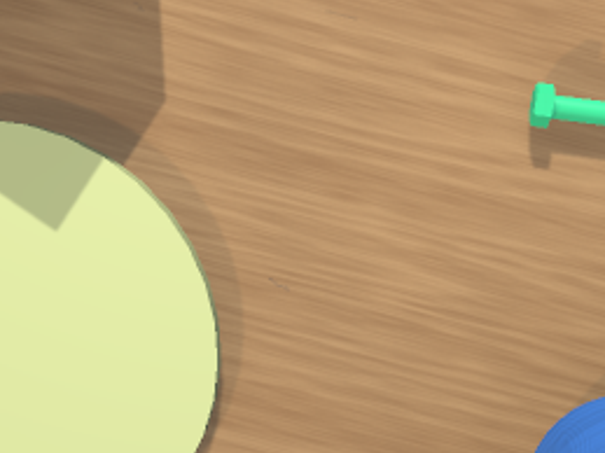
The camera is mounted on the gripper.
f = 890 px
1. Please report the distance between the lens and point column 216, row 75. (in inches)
7.7 inches
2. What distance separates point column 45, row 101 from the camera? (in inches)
7.9 inches
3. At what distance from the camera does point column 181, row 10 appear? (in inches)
7.7 inches
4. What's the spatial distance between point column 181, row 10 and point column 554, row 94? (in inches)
3.2 inches
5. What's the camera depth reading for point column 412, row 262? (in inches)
7.7 inches
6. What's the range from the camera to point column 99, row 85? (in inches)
7.8 inches
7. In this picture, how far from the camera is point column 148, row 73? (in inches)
7.7 inches
